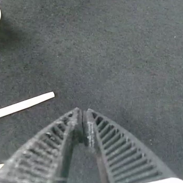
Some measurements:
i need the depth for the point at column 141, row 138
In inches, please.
7.2in
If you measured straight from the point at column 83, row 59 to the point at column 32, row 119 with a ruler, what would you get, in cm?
6.6cm
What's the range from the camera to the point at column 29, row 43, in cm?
20.5cm
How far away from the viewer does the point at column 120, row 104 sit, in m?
0.191m
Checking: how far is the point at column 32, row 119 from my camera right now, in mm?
178mm
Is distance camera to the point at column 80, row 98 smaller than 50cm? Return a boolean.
true
